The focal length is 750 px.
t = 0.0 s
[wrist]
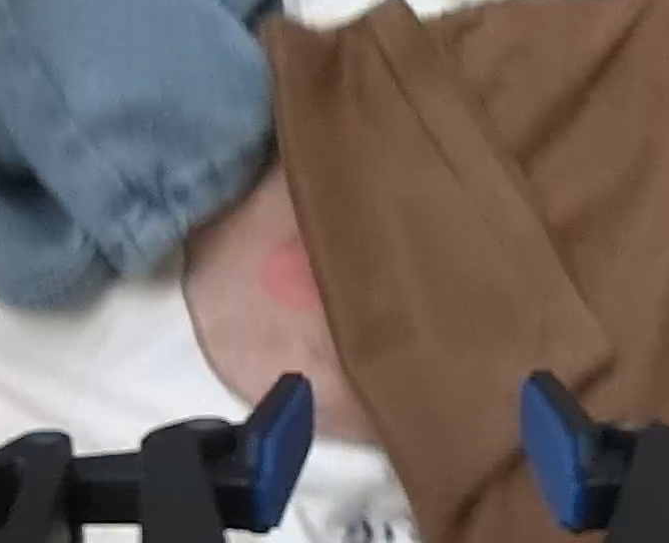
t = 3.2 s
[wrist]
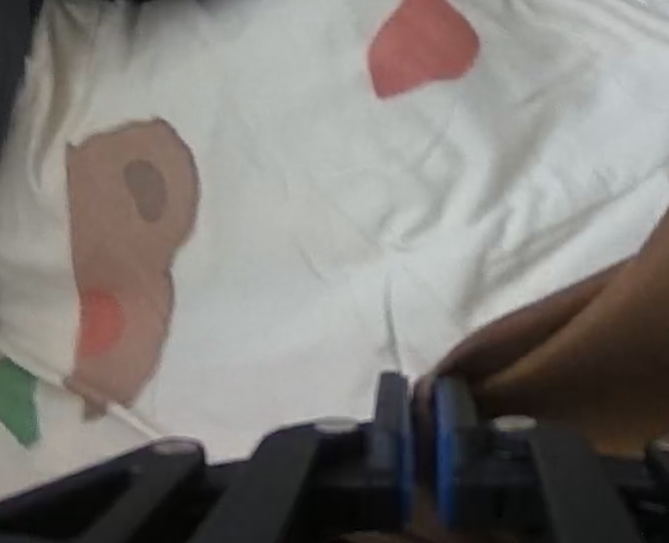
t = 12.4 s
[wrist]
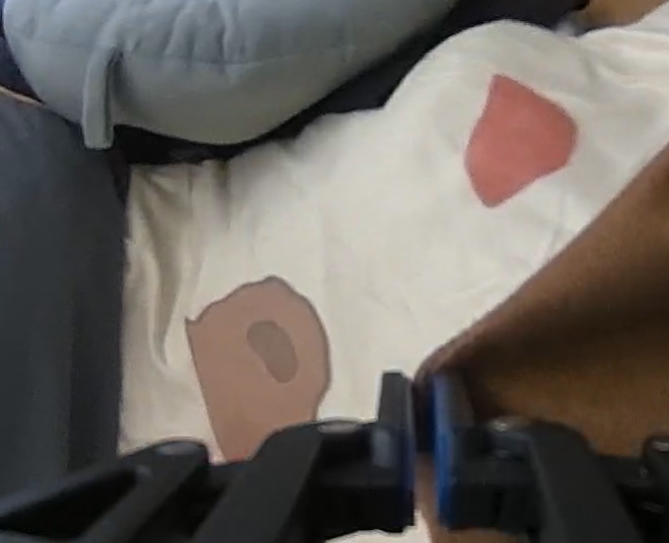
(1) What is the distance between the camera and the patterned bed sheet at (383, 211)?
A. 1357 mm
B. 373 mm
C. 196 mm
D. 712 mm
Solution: B
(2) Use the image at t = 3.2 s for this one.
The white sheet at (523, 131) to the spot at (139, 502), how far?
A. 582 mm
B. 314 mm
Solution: B
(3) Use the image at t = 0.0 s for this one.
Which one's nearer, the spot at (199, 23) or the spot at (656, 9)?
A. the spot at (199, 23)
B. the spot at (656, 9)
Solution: A
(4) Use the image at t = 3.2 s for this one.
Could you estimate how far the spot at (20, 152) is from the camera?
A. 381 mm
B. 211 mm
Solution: A
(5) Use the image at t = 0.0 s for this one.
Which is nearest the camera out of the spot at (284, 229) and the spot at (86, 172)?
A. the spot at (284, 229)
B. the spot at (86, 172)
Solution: B
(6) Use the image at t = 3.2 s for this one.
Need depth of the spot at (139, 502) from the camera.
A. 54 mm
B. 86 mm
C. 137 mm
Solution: B
